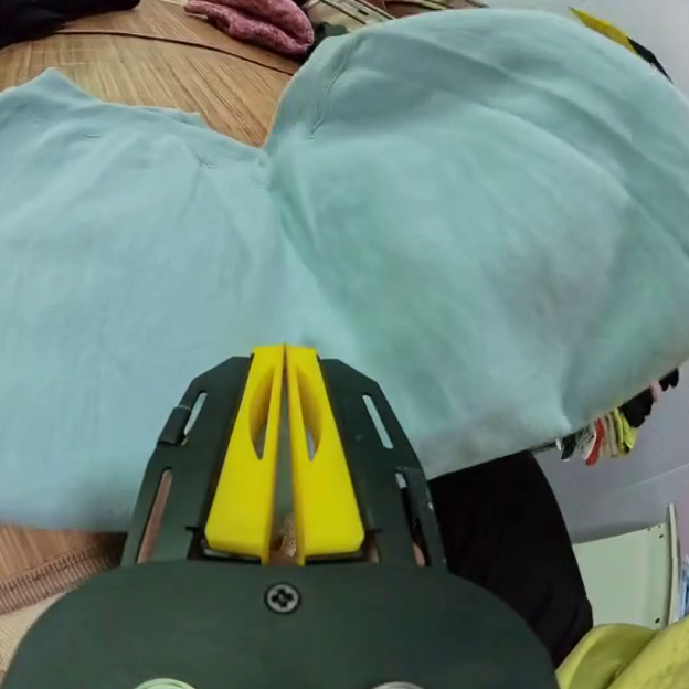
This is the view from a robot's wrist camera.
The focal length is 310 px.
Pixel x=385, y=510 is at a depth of 6.9 cm.
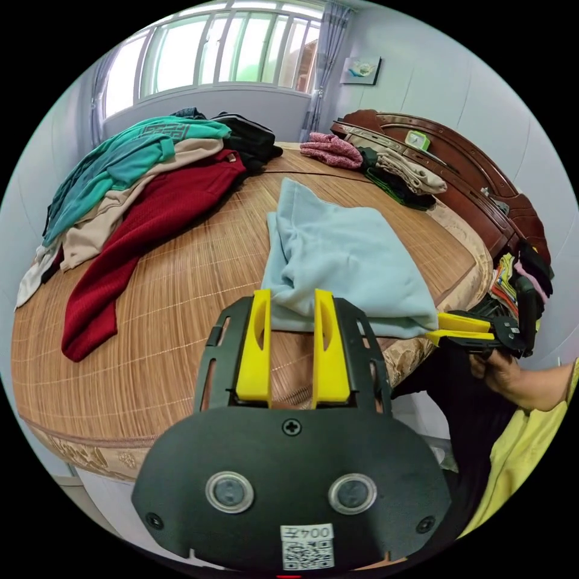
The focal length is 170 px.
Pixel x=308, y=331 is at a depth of 24.0 cm.
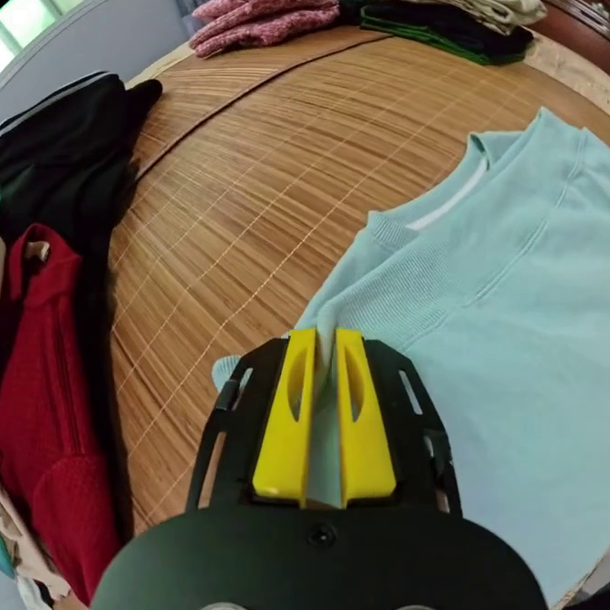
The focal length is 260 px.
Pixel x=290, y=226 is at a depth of 23.8 cm.
